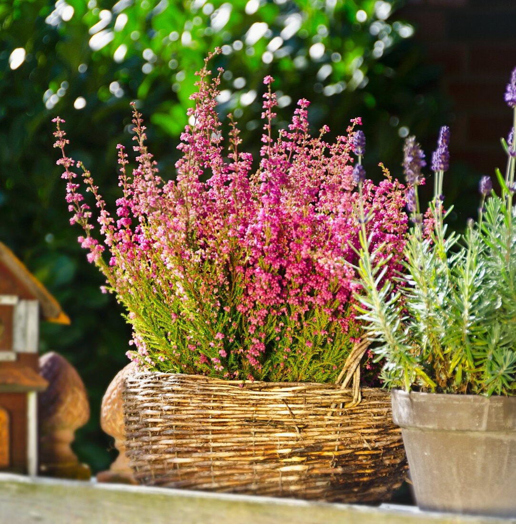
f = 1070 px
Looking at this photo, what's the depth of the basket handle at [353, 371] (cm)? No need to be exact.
114 cm.
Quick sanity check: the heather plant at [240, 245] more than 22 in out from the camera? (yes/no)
Yes.
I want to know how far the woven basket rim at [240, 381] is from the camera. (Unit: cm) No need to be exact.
115 cm.
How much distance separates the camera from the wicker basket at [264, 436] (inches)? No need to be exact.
45 in.
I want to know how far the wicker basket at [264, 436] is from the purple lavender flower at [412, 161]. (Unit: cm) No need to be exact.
34 cm.
